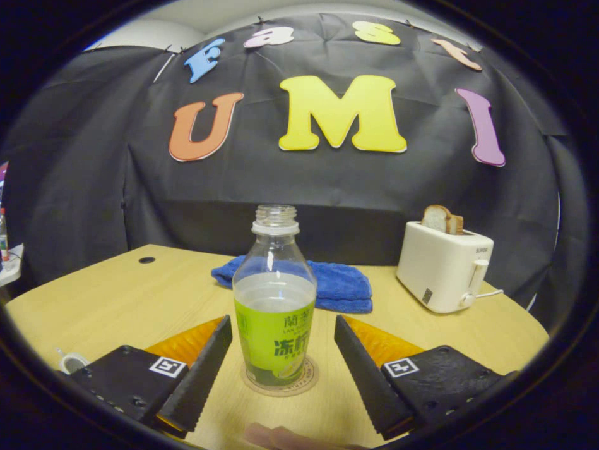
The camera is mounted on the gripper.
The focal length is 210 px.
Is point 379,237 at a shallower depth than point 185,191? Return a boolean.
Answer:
True
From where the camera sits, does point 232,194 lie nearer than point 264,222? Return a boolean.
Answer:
False
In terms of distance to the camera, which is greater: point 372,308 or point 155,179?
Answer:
point 155,179
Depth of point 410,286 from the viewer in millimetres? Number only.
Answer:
396
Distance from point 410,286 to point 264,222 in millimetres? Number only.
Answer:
414
